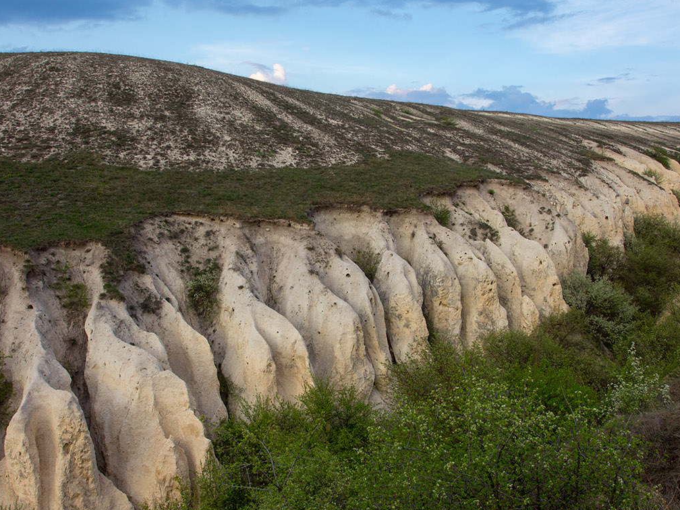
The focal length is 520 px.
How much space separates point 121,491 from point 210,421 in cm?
307

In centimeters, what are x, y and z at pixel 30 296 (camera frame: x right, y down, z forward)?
(-921, 123, 1529)

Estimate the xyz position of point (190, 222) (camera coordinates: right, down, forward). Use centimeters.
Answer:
(-590, -127, 2041)

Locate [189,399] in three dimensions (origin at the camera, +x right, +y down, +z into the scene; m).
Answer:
(-4.04, 3.87, 13.90)

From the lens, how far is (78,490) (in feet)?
39.4

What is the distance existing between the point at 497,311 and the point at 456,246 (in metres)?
3.47

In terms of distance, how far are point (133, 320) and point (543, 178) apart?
28153 millimetres

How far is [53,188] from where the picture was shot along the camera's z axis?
21.5 meters

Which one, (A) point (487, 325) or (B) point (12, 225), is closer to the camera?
(B) point (12, 225)

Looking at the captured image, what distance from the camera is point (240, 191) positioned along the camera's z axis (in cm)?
2381

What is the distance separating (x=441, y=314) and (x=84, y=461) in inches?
583

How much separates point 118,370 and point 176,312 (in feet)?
9.79

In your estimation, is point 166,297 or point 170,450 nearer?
point 170,450

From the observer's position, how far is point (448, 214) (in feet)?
87.9

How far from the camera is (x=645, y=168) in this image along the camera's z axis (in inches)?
1813

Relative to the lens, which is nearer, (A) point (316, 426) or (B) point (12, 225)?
(A) point (316, 426)

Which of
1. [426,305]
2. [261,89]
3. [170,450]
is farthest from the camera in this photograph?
[261,89]

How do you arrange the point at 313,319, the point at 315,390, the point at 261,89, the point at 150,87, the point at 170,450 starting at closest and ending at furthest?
the point at 170,450 → the point at 315,390 → the point at 313,319 → the point at 150,87 → the point at 261,89

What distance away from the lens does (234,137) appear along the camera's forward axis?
101 ft

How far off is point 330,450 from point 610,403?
8093mm

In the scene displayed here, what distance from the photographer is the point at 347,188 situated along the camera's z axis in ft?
84.6

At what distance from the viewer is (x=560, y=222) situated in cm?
3036

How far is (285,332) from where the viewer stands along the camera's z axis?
17078 mm
